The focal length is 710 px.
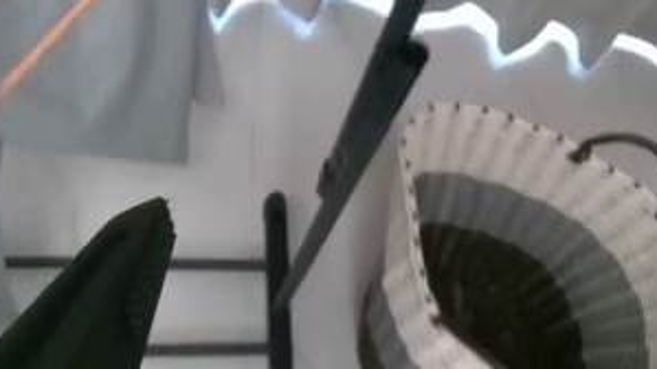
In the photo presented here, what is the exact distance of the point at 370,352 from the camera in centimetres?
108.4

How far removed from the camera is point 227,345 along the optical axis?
116.4 centimetres

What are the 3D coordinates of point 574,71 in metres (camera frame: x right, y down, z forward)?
(0.551, -0.254, 1.580)

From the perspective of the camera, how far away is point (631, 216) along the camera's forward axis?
3.011ft

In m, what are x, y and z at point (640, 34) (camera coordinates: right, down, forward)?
(0.693, -0.335, 1.559)

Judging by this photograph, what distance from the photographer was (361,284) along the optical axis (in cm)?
126.2

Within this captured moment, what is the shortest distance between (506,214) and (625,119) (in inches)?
25.53

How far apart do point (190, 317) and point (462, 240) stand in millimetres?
465

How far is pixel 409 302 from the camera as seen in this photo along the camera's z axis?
0.84m

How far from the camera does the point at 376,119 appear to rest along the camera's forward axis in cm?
62.0

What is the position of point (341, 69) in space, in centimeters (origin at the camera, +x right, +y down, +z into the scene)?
(2.9, -22.9, 144.5)

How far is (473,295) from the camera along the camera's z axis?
1243 millimetres

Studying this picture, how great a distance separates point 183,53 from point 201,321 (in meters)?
0.55

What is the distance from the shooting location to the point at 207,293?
1198 mm

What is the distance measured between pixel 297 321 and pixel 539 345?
16.20 inches

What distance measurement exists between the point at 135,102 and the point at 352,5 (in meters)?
0.85

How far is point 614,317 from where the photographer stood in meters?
1.02
